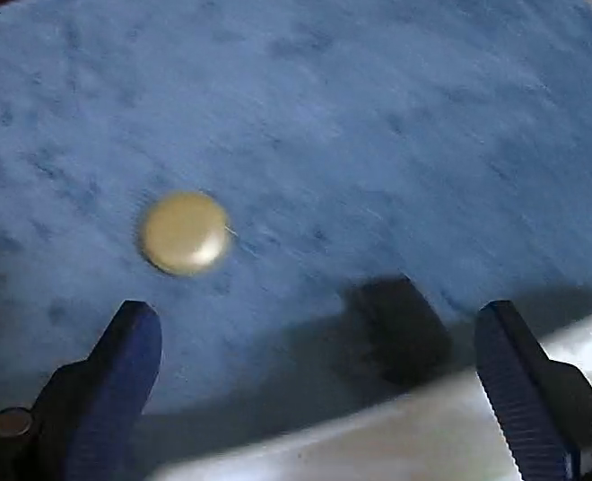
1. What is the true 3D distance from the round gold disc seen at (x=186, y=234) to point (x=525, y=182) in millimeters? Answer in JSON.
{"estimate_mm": 219}
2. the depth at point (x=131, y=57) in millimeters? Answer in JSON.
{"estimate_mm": 382}
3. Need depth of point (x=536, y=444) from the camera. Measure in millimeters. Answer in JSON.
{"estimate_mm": 83}
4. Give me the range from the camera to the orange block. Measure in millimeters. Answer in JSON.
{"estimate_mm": null}
